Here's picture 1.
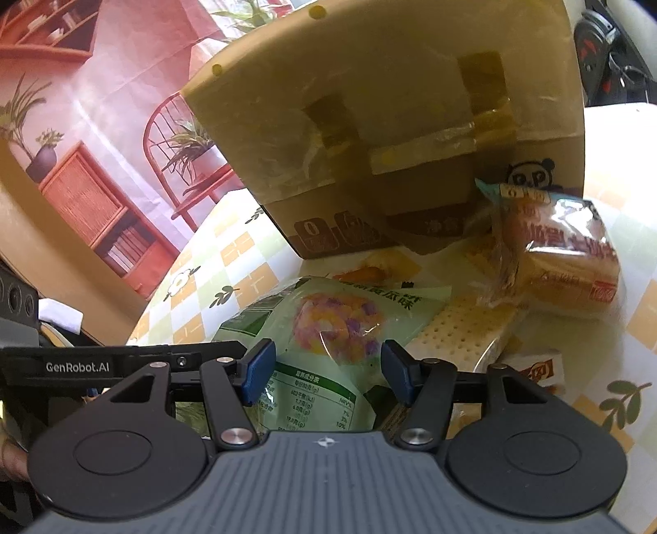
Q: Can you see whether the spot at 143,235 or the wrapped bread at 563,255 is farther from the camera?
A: spot at 143,235
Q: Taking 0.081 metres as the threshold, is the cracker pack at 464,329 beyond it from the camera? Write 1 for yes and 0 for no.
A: 1
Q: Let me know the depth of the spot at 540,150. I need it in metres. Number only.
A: 0.167
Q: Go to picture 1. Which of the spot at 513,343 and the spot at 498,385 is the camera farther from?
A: spot at 513,343
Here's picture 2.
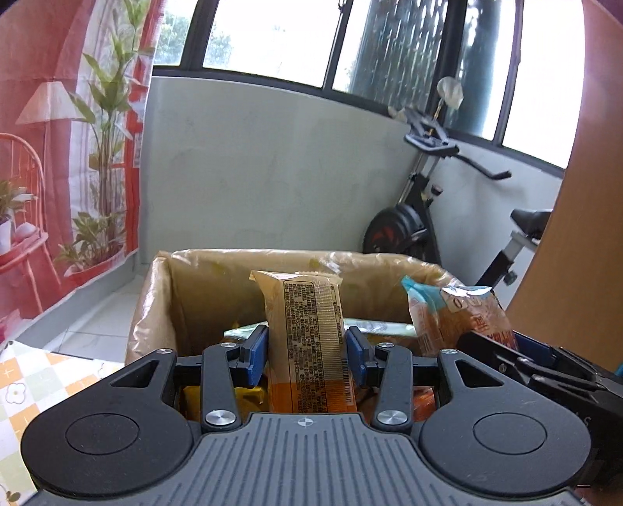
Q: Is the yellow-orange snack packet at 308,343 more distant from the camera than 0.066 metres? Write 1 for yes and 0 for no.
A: 1
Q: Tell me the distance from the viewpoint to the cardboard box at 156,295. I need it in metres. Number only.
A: 0.175
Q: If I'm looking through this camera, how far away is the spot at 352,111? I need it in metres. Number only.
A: 1.373
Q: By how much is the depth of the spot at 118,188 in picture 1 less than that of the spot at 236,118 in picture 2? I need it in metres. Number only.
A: 0.444
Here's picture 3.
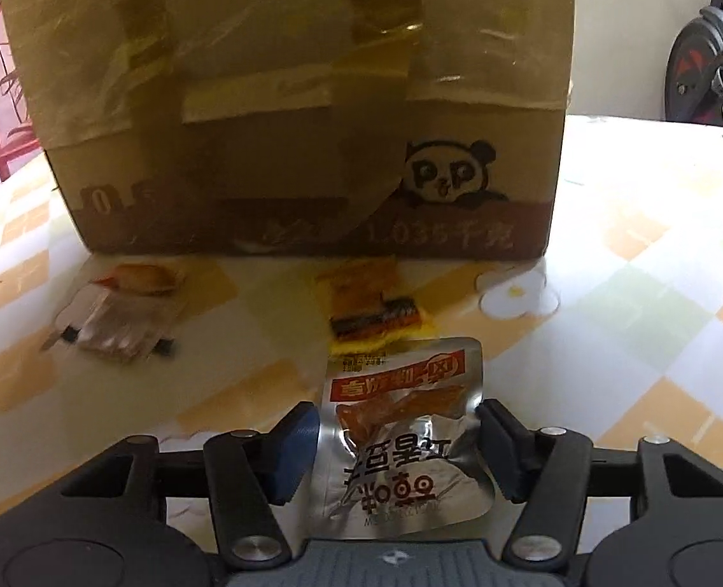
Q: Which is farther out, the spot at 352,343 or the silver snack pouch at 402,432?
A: spot at 352,343
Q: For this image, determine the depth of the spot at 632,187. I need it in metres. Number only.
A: 0.277
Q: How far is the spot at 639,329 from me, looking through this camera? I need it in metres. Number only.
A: 0.186
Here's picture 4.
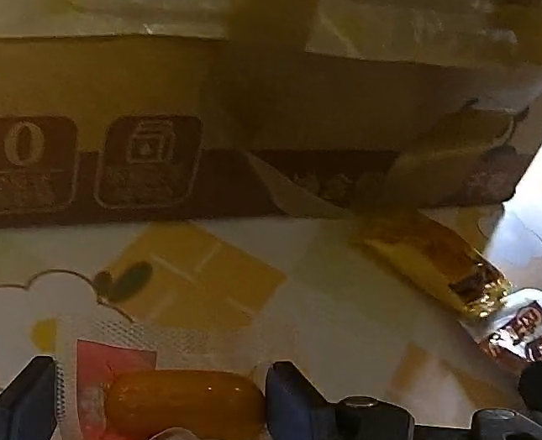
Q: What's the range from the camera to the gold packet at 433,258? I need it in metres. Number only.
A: 0.258
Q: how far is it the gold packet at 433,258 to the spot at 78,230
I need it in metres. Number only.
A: 0.144
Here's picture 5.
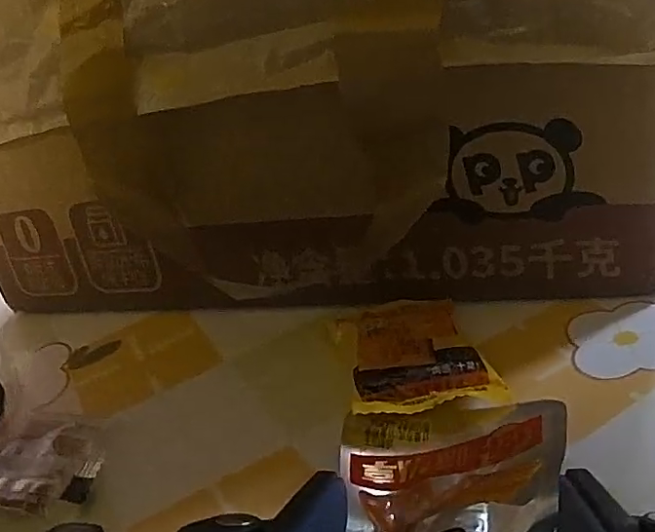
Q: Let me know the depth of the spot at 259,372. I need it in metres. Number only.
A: 0.247
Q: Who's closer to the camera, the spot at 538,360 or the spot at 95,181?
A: spot at 538,360
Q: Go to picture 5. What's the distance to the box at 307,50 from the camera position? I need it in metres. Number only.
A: 0.213
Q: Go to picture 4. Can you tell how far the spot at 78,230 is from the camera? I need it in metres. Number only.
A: 0.231
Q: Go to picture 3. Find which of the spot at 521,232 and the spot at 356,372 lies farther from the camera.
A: spot at 521,232
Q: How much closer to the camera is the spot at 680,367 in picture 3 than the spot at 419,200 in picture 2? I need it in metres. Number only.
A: 1.081
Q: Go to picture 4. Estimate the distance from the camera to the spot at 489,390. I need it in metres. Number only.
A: 0.233
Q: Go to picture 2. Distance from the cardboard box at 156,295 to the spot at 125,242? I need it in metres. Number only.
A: 1.112
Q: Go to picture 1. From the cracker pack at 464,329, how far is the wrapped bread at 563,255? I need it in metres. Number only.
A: 0.076
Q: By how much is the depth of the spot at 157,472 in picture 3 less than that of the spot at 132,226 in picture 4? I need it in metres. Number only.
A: 0.162
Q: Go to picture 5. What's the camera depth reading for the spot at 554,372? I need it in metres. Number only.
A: 0.211
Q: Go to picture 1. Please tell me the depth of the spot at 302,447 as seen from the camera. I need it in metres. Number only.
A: 0.052
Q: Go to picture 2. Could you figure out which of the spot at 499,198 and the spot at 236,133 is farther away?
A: spot at 236,133
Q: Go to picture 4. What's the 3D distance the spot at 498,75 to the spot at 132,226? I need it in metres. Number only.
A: 0.165
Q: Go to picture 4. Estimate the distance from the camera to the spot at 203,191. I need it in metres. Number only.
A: 0.240
